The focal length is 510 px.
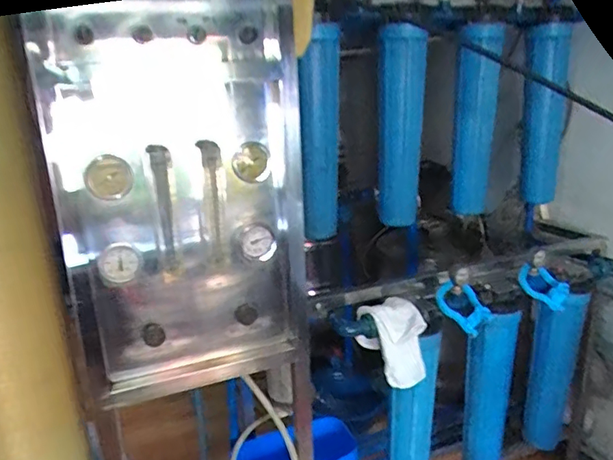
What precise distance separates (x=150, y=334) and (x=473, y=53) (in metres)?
1.147

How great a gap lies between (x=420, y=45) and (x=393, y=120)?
0.658 ft

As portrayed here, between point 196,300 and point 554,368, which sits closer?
point 196,300

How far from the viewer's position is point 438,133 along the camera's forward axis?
188.1 centimetres

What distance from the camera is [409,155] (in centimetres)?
140.7

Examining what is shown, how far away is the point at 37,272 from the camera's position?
0.930m

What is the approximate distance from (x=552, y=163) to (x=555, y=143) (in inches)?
2.62

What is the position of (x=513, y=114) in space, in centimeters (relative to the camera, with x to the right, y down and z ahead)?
(84.1, -46.8, 206.2)

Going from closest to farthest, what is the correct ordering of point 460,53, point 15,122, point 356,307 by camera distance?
point 15,122 < point 356,307 < point 460,53

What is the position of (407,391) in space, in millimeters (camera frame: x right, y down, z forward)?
(243, 389, 1220)

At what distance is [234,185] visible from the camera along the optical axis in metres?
0.898

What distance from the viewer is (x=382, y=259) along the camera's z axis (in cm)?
215.9

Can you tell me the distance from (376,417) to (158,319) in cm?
143.9

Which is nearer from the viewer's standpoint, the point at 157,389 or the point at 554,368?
the point at 157,389

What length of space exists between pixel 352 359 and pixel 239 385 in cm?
77.8

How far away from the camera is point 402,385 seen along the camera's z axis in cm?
115.5

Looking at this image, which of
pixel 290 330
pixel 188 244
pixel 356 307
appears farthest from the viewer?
pixel 356 307

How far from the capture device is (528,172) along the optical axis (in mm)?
1745

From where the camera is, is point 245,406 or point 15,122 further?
point 245,406

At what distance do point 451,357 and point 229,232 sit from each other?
4.349 ft

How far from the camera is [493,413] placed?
146.6 cm

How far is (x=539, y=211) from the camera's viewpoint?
189.9 centimetres

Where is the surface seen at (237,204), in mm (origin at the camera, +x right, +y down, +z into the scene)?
(-122, -45, 892)
